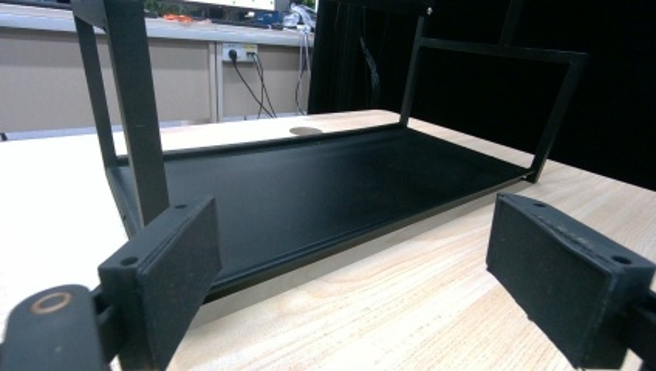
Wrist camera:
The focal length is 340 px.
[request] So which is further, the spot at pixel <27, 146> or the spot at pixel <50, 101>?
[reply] The spot at pixel <50, 101>
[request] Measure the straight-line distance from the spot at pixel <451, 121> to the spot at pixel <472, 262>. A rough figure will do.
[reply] 95 centimetres
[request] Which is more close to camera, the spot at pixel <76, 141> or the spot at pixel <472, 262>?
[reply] The spot at pixel <472, 262>
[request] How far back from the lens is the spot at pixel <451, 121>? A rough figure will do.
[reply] 107 centimetres
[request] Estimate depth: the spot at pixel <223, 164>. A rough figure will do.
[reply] 29 centimetres
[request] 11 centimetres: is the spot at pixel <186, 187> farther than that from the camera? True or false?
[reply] True
